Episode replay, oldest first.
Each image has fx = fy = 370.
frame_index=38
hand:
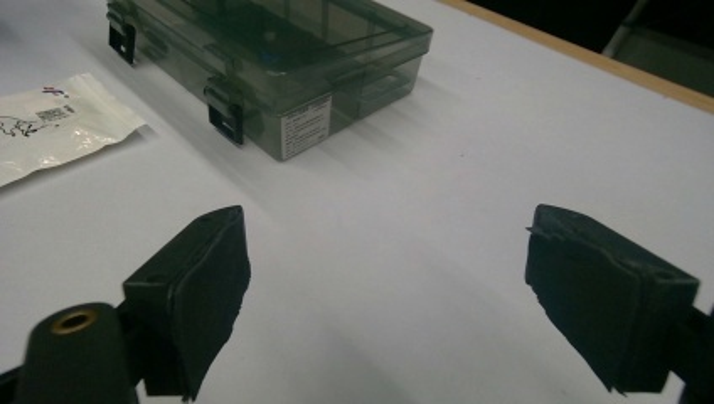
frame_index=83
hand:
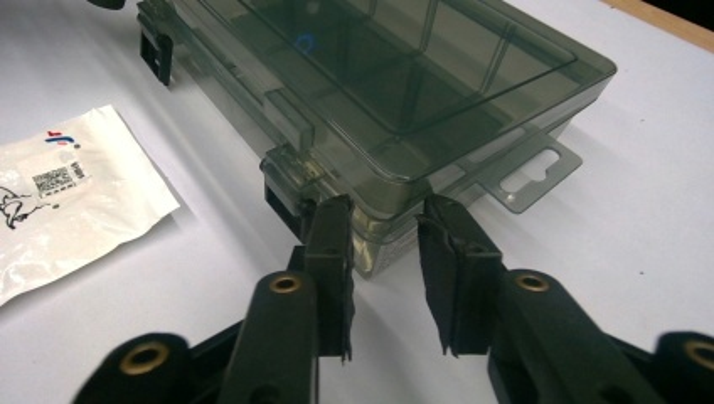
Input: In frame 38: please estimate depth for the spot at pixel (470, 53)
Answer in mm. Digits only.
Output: 332
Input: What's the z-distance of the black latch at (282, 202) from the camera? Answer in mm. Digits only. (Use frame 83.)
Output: 125
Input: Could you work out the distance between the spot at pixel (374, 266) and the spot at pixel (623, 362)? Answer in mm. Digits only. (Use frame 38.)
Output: 108
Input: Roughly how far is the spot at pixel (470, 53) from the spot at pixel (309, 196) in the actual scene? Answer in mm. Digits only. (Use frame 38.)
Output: 232
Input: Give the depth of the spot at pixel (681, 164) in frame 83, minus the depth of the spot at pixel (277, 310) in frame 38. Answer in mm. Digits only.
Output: 42
